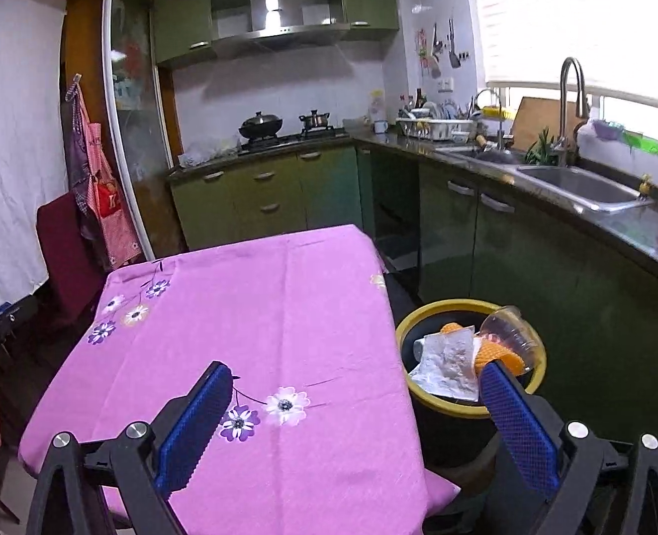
Q: Point (x=311, y=421) — depth? Measure in mm. A rough figure will do.
A: 289
Q: Is the yellow-rimmed trash bin nearer the camera than point (x=304, y=224) is?
A: Yes.
Q: Find any green cabinets. Give the pixel, then the depth in mm.
A: (x=528, y=262), 681 mm
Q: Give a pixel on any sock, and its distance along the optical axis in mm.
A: Can't see any sock.
Q: Can the camera see the crumpled white paper right now?
A: Yes.
Q: Point to a sink, then give the depth in mm.
A: (x=578, y=184), 748 mm
